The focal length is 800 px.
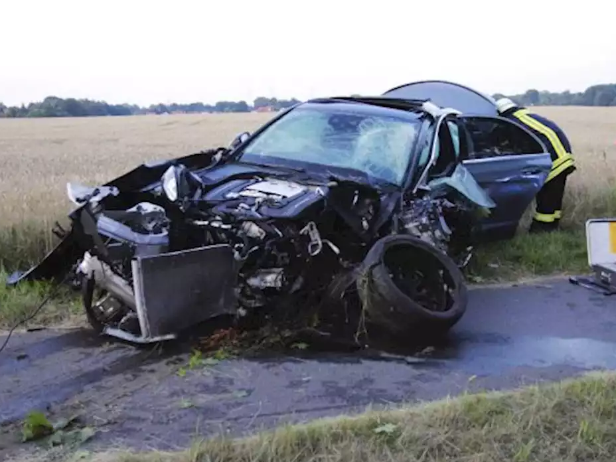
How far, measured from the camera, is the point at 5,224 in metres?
6.74

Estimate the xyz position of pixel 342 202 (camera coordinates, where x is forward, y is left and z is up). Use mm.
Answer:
(5417, -238, 192)

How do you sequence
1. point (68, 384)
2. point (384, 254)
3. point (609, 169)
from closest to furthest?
point (68, 384) → point (384, 254) → point (609, 169)

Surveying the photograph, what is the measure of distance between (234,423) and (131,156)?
11680 millimetres

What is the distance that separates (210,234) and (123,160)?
9.27 m

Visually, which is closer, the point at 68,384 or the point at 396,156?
the point at 68,384

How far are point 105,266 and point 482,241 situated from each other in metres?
4.04

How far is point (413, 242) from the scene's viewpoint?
5.57 m

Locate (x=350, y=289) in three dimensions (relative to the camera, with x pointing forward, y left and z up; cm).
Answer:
(533, -29, -39)

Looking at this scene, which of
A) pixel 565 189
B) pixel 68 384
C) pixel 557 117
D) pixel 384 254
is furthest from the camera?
pixel 557 117

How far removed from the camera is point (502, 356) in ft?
17.0

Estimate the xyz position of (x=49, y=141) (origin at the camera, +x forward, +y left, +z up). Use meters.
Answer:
(20.81, 6.67, 2.32)

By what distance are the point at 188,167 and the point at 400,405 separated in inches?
125

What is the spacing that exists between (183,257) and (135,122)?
27.7 metres

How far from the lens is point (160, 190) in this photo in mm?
5486

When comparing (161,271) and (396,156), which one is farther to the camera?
(396,156)

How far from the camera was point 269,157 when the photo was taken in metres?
6.51

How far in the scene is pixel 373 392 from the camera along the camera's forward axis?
444 centimetres

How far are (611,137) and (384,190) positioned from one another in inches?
732

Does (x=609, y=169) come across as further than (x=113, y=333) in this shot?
Yes

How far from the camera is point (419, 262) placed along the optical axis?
5734 mm

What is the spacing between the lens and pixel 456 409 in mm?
3778

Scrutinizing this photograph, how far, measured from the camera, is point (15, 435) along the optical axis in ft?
12.6
